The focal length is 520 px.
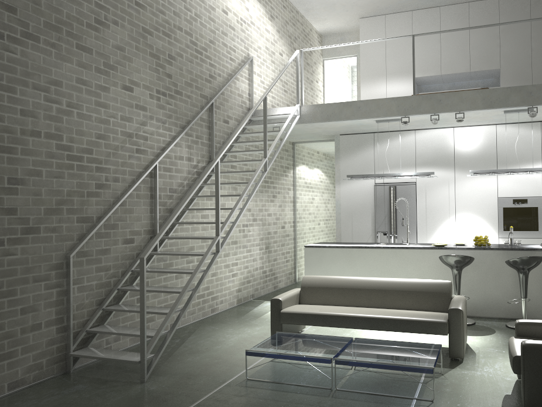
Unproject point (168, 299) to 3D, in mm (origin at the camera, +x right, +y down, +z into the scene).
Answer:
(-1311, 1225, 6681)

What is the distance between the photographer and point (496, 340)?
5982 mm

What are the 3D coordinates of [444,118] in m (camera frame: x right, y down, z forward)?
(2.80, -1.38, 8.34)

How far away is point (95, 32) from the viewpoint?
217 inches

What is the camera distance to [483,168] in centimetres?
901

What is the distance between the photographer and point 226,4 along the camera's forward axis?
327 inches

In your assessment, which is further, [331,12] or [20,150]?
[331,12]

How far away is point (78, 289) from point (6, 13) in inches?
103

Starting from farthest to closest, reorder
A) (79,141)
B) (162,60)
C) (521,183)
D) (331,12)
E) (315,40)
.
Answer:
(315,40) > (331,12) > (521,183) > (162,60) > (79,141)

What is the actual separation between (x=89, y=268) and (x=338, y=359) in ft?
8.86

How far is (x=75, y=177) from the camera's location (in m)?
5.21

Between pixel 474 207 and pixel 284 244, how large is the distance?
3.69 m

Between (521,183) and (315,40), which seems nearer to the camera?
(521,183)

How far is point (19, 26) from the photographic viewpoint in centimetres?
462

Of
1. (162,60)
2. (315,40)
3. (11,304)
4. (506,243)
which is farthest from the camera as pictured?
(315,40)

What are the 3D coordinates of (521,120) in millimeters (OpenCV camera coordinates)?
(4198, -1391, 8628)

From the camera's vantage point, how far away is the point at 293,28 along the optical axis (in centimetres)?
1125

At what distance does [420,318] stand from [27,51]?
4528 millimetres

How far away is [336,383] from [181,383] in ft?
4.51

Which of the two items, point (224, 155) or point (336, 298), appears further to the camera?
point (224, 155)

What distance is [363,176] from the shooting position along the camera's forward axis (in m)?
8.56

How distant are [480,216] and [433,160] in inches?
50.4

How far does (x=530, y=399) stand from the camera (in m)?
3.75
